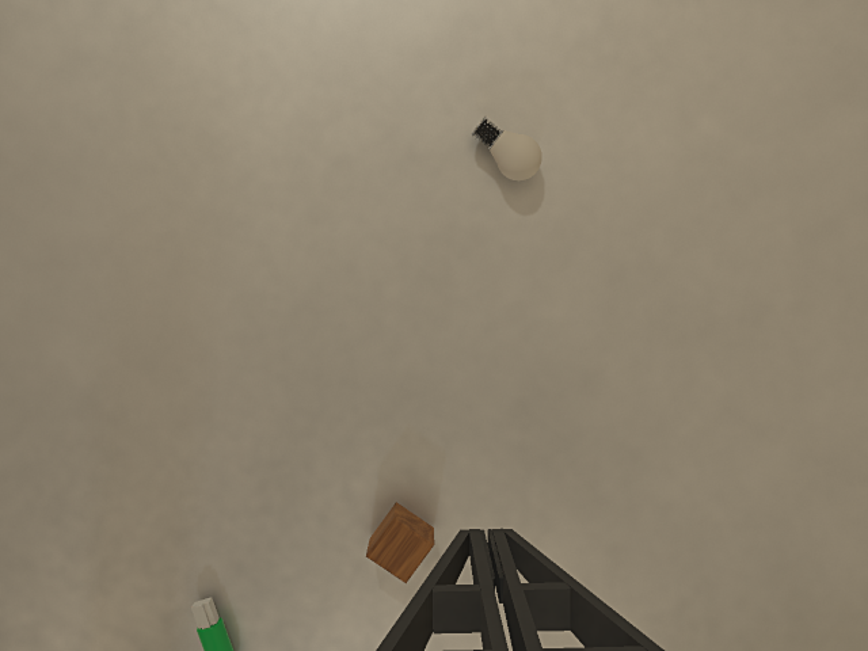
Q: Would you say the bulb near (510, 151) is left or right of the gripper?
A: Right, I think.
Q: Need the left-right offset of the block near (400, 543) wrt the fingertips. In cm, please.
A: 2.4 cm left, roughly.
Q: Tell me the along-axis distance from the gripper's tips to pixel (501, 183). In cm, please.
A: 30.3 cm forward.
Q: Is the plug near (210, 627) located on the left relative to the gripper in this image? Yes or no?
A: Yes
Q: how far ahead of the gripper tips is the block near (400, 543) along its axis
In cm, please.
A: Estimated 27.1 cm.
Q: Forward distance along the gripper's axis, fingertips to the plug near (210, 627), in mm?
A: 289 mm from the fingertips.
